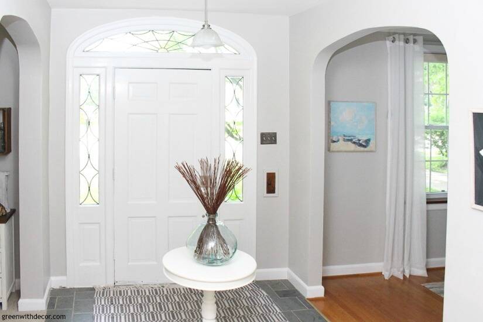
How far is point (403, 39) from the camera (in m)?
4.81
